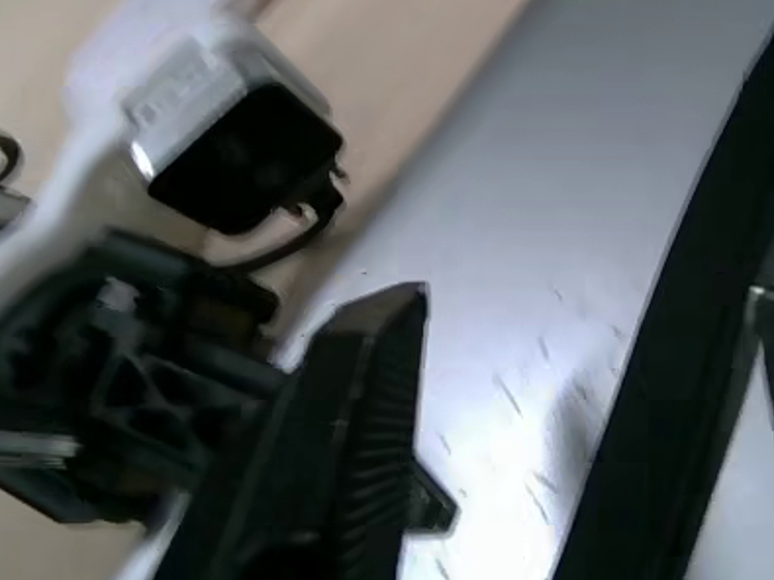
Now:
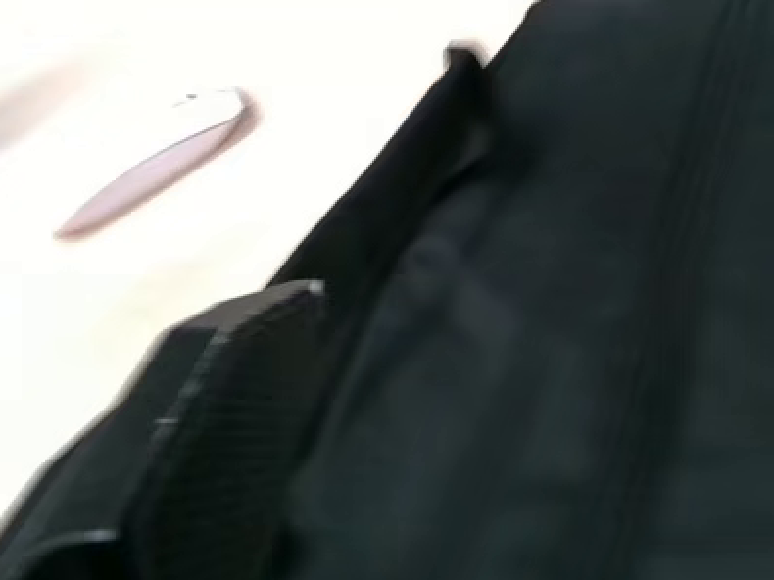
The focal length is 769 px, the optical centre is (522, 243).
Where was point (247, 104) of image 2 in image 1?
out of view
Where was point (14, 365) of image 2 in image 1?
hidden
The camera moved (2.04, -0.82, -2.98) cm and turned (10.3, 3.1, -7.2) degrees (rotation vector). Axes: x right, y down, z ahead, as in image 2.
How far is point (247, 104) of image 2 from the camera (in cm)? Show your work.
In image 1: out of view, so can't triangulate
Depth by eye ≈ 35.7 cm
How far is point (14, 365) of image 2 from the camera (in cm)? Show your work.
In image 1: hidden, so can't triangulate
Depth by eye ≈ 27.7 cm
